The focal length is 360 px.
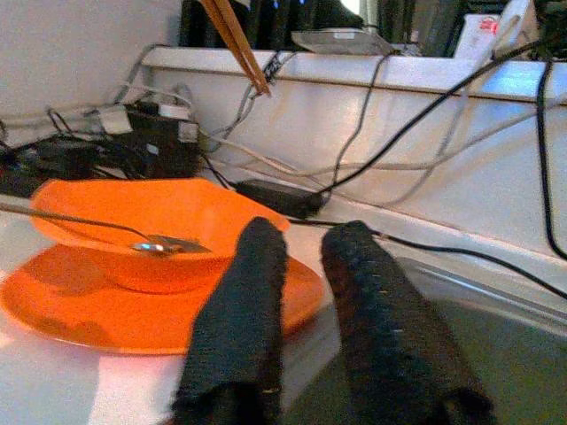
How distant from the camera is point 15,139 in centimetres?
61.5

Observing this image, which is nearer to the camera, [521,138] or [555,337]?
[555,337]

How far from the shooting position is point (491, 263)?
1.390 feet

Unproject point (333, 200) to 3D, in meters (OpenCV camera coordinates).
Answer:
(0.078, -0.011, 0.538)

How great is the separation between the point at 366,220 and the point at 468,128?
0.175m

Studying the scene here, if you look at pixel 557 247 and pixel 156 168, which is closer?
pixel 557 247

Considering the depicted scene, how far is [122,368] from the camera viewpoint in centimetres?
20.7

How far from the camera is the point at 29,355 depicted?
0.677 ft

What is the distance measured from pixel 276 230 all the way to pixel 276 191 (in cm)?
44.9

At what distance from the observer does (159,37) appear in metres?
0.781

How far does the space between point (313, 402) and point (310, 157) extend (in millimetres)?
402

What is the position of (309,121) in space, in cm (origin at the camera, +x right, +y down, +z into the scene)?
(4.4, -13.6, 56.3)

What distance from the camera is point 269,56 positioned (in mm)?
575

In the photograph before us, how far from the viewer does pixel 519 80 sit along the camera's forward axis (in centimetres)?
38.0

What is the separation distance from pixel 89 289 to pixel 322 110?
409mm

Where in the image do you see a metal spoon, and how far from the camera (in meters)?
(150, 243), 0.225 meters

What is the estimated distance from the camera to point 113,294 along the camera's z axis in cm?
26.3

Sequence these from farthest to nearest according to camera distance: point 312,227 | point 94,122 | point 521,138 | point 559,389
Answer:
point 94,122 > point 312,227 > point 521,138 > point 559,389

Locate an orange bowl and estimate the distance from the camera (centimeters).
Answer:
(150, 221), 35.6 centimeters
